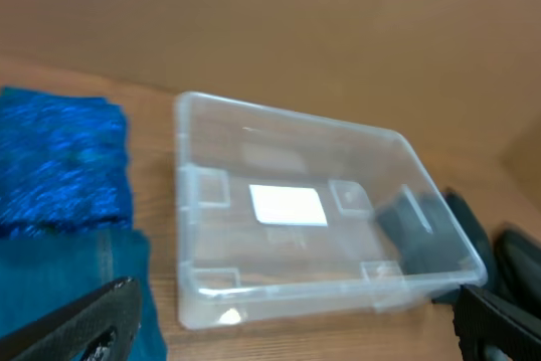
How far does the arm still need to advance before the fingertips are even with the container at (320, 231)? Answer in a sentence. The forward distance from the fingertips along the approach axis to the container is 36.9 centimeters.
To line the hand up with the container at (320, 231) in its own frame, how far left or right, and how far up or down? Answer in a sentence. Aligning the claw with the container at (320, 231) in the gripper's frame takes 3.9 centimeters to the right and 23.4 centimeters down.
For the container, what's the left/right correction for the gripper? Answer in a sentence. Measured sideways from the fingers, the position of the container is 3.9 centimeters to the right.
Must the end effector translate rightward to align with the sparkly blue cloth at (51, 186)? no
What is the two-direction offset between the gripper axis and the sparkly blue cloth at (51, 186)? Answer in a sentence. To line the gripper up with the sparkly blue cloth at (51, 186) in its own frame, it should move 26.6 centimeters to the left and 8.8 centimeters down.
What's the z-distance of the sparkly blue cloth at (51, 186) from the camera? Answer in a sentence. Along the camera's viewing axis, the sparkly blue cloth at (51, 186) is 35.2 centimeters out.
